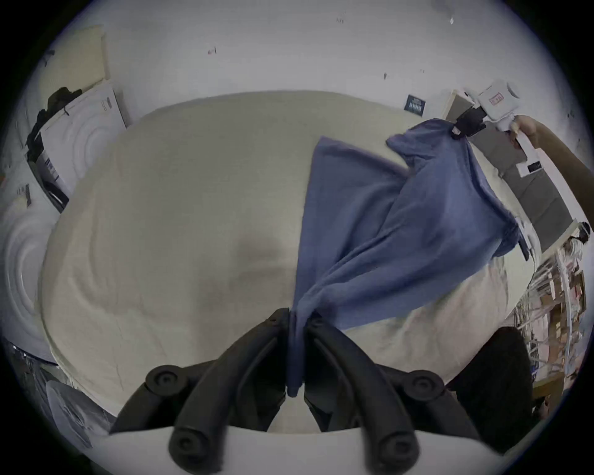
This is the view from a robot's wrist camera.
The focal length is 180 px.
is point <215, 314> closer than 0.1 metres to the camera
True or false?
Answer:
false
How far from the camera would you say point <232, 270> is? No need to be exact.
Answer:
0.18 metres
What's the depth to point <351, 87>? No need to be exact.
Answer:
0.75 metres
